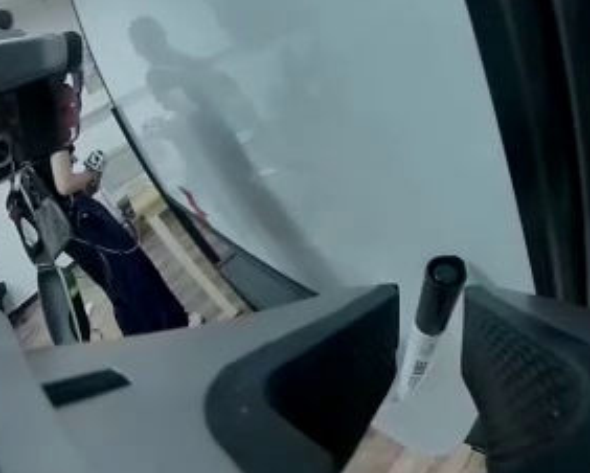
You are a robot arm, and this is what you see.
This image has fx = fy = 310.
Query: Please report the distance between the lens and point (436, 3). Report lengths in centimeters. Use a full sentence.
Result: Point (436, 3) appears at a camera distance of 5.9 centimeters.
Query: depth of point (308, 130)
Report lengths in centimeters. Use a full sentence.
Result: The z-distance from the camera to point (308, 130) is 14.9 centimeters.
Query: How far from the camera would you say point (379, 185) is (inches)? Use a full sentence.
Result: In camera coordinates, point (379, 185) has a depth of 5.2 inches.
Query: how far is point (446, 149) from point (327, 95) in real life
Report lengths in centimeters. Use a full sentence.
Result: Measured in 3D, the distance from point (327, 95) to point (446, 149) is 5.6 centimeters.
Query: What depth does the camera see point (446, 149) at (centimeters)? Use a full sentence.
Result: From where the picture was taken, point (446, 149) is about 9.0 centimeters away.
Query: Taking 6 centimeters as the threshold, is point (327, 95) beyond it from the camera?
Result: yes
